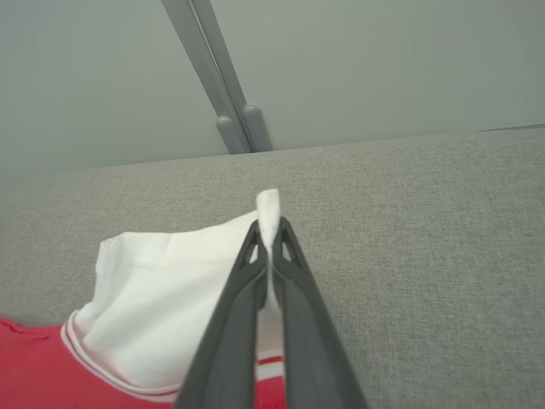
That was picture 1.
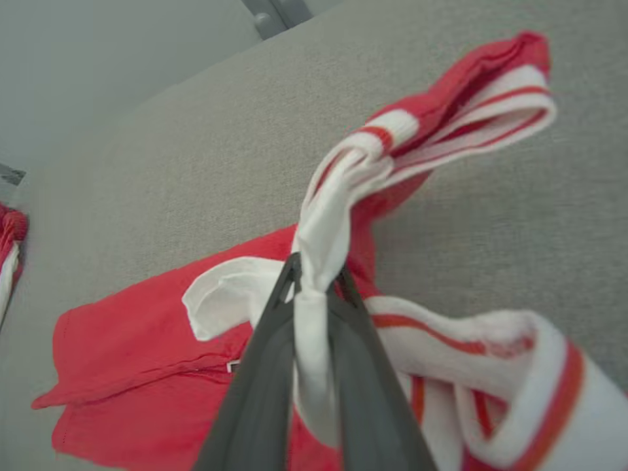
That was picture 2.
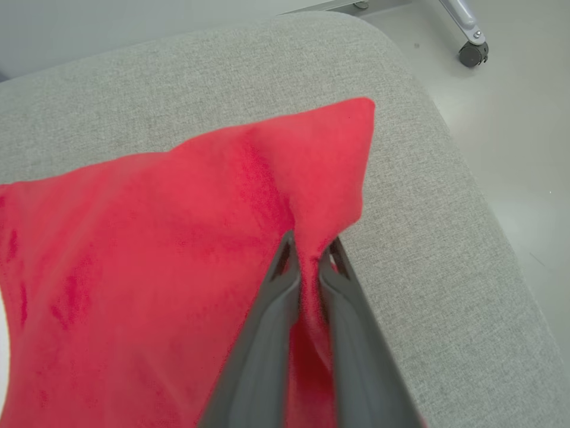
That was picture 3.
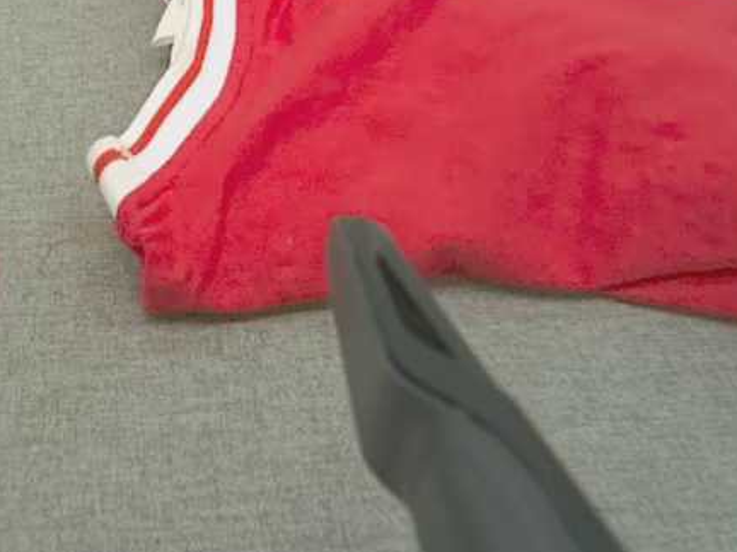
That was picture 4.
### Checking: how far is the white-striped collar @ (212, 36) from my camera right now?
24.1 centimeters.

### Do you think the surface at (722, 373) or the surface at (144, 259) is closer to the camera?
The surface at (144, 259).

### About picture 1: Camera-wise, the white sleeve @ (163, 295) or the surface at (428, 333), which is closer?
The white sleeve @ (163, 295).

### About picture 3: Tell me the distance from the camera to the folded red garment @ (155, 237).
15.4 centimeters.

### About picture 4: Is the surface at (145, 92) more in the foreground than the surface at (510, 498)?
No.

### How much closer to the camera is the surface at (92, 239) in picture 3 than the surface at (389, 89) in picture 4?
8.1 centimeters.

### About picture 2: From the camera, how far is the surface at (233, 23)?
59.0 centimeters.

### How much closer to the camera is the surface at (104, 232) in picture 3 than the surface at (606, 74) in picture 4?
8.4 centimeters.

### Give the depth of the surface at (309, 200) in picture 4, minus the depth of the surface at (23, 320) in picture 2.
-16.3 centimeters.

